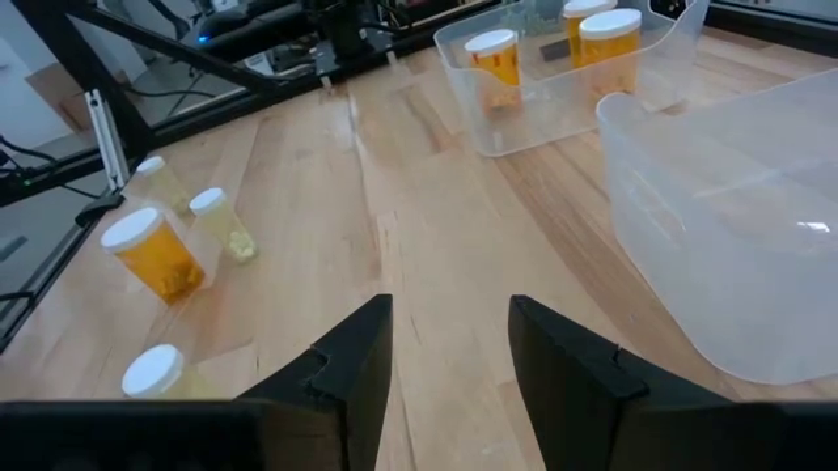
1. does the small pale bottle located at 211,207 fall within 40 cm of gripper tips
yes
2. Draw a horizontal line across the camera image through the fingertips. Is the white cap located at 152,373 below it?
Yes.
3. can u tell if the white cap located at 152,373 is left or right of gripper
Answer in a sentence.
In this image, the white cap located at 152,373 sits on the gripper's left.
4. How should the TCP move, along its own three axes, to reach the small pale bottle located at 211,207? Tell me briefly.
Shift 6.5 in left, 1.4 in down and 8.3 in forward.
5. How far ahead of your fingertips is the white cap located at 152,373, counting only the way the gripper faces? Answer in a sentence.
Only counting the approach direction, the white cap located at 152,373 is forward of the fingertip plane by 2.5 in.
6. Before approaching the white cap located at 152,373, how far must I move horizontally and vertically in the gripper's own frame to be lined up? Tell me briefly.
Shift 5.2 in left and 2.8 in down.
